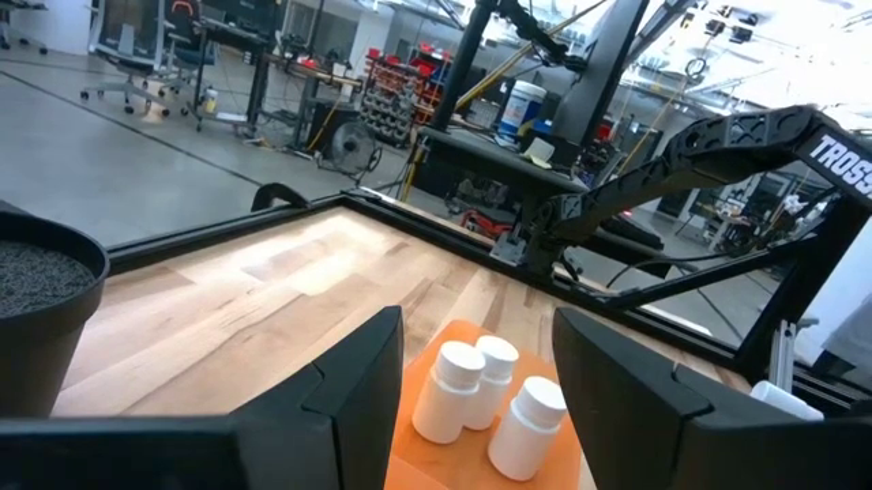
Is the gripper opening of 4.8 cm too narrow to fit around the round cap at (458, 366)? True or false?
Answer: false
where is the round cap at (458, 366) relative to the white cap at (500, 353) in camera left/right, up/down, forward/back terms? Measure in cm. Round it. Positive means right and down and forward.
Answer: -4, 0, -3
